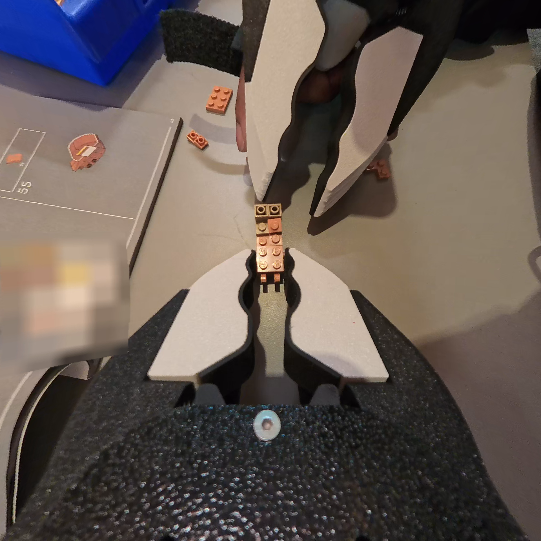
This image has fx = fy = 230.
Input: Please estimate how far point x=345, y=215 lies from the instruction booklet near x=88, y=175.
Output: 19.1 centimetres.
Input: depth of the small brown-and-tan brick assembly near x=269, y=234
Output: 13.8 centimetres.
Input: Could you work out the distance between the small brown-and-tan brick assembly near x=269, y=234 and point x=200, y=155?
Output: 9.4 centimetres.
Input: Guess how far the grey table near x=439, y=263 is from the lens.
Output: 15.4 centimetres.
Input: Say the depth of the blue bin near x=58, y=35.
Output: 15.6 centimetres.
